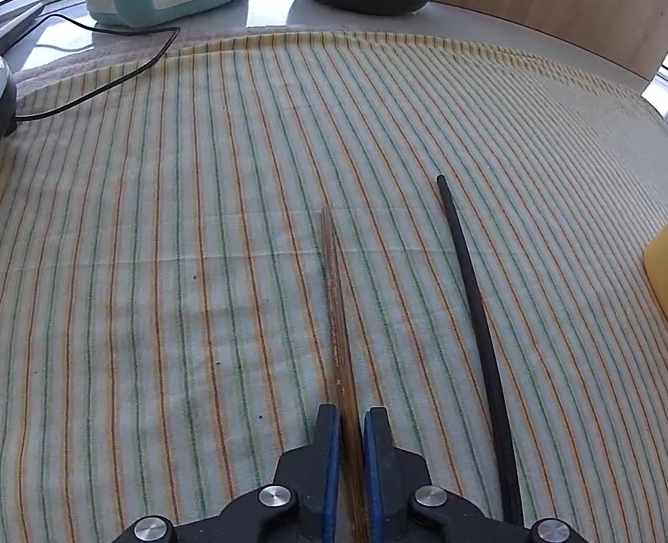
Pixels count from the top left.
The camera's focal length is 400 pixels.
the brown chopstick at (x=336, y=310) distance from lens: 146 mm.
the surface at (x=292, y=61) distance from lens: 247 mm.
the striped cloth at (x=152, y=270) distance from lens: 143 mm.
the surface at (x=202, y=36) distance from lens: 262 mm.
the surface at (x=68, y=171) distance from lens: 167 mm.
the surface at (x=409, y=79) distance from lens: 258 mm.
